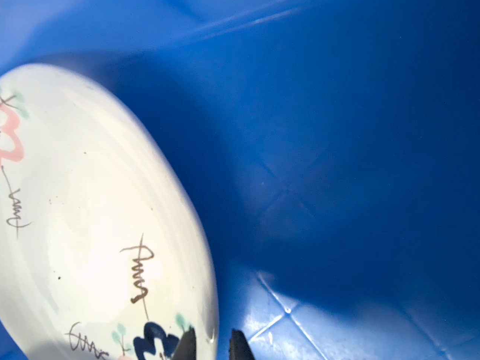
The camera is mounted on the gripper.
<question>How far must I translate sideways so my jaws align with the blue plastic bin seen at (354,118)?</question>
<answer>5 cm to the right</answer>
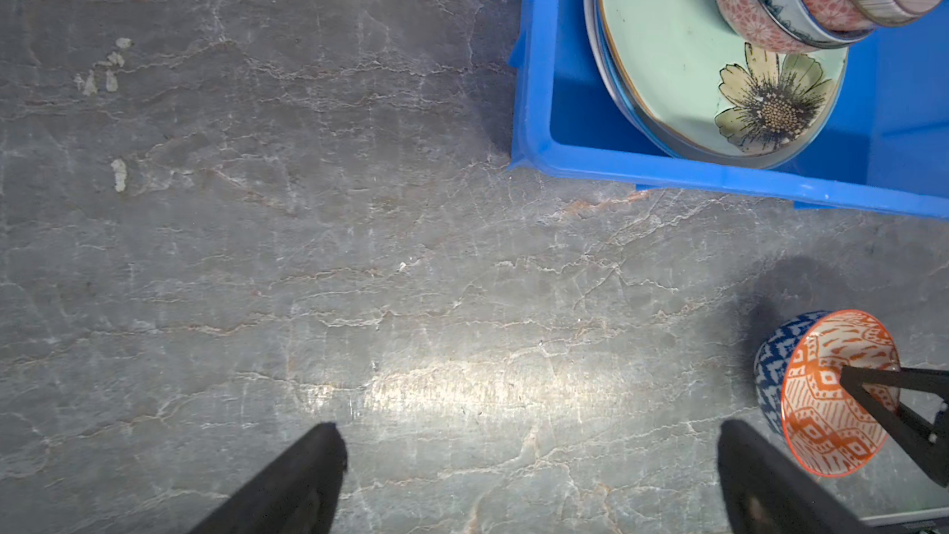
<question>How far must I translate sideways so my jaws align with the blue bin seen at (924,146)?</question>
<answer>33 cm to the right</answer>
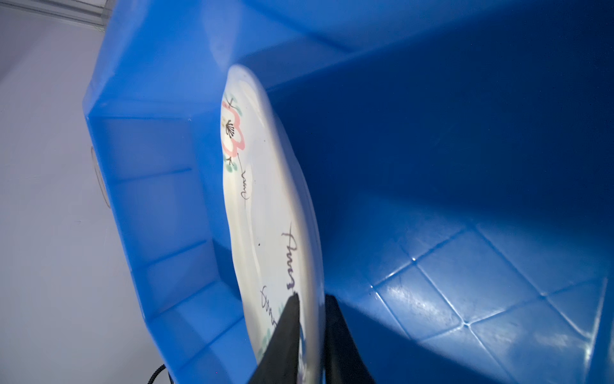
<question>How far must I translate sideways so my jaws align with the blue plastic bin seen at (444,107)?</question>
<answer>6 cm to the right</answer>
